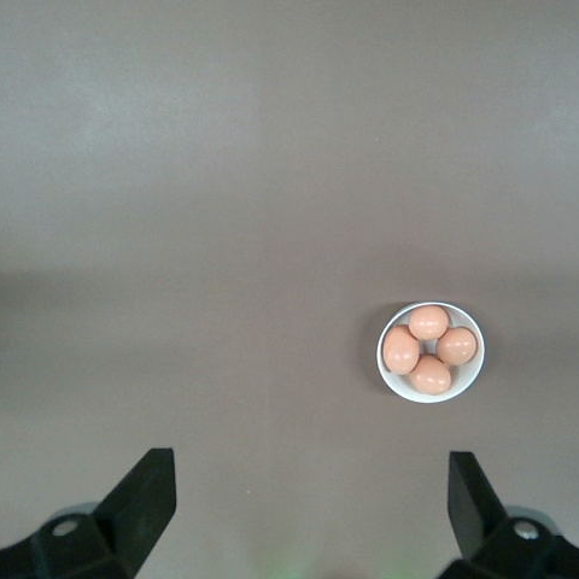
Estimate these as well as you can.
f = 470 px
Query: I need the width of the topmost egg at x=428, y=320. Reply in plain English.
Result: The width across the topmost egg at x=428, y=320 works out to 4.2 centimeters.
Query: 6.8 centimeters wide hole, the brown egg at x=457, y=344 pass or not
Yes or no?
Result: yes
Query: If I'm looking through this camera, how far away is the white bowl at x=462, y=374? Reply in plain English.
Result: The camera is separated from the white bowl at x=462, y=374 by 52.9 centimeters.
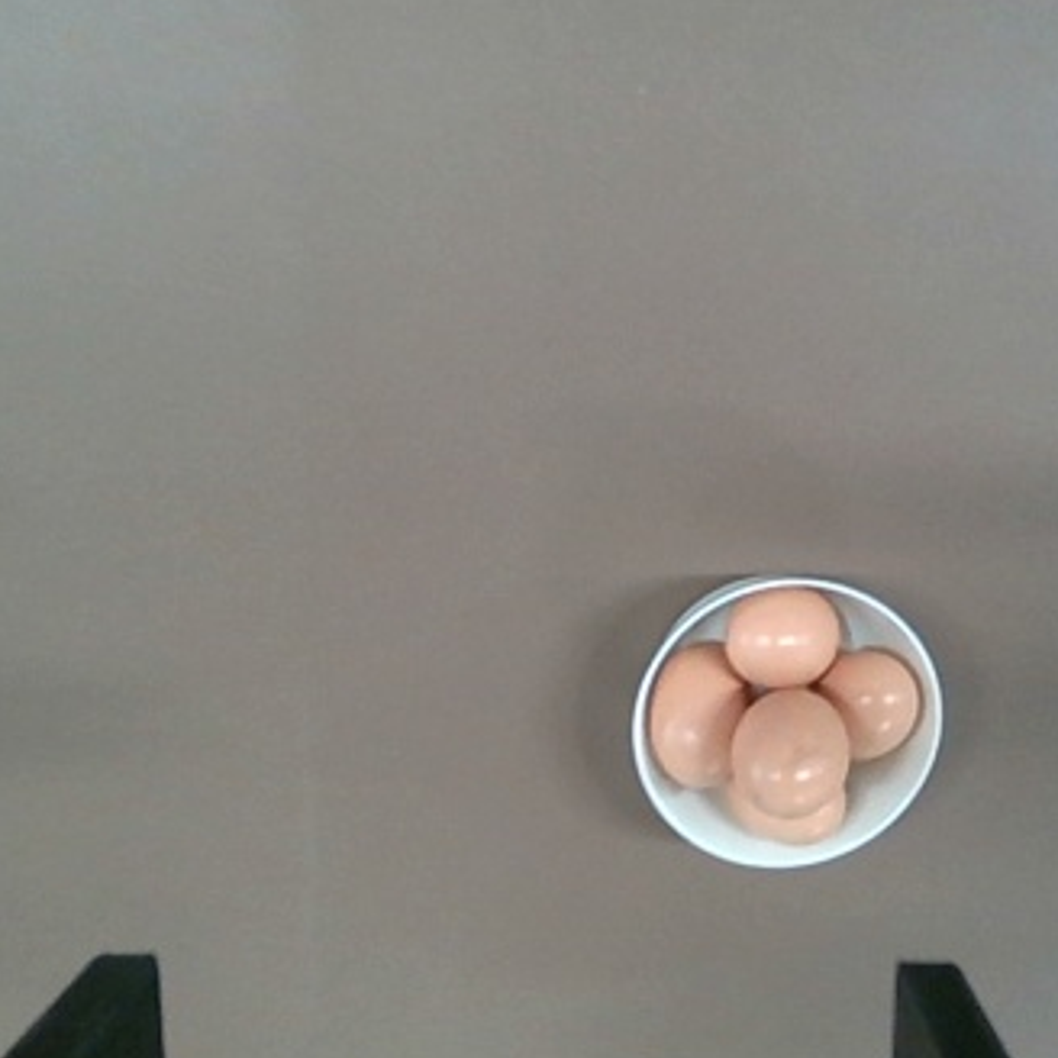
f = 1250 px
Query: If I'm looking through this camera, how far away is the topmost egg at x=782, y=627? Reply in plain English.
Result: The camera is separated from the topmost egg at x=782, y=627 by 46.4 centimeters.
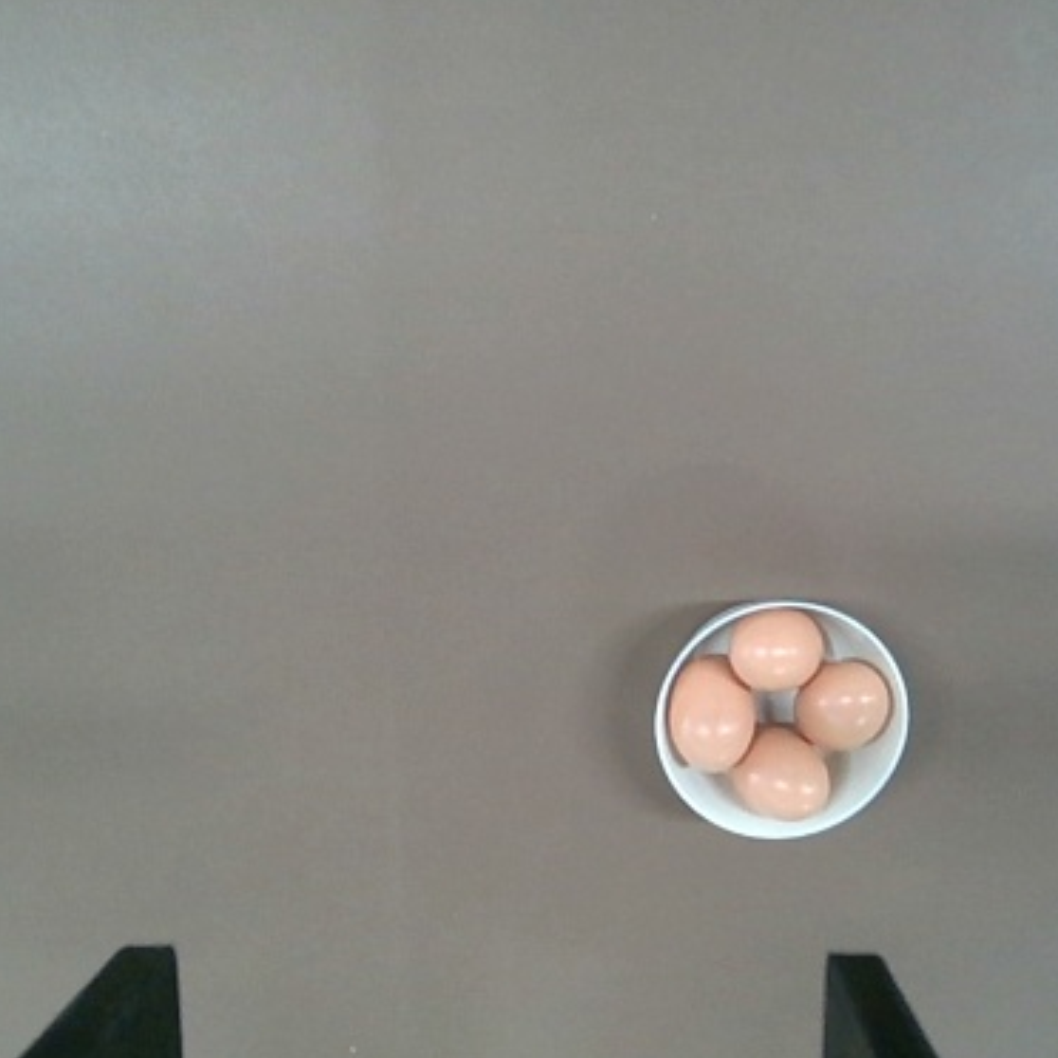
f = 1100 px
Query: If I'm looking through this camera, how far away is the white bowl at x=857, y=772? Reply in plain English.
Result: The camera is separated from the white bowl at x=857, y=772 by 52.8 centimeters.
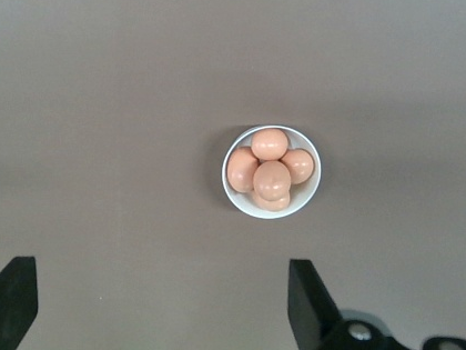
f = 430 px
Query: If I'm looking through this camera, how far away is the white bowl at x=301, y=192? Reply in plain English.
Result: The camera is separated from the white bowl at x=301, y=192 by 52.6 centimeters.
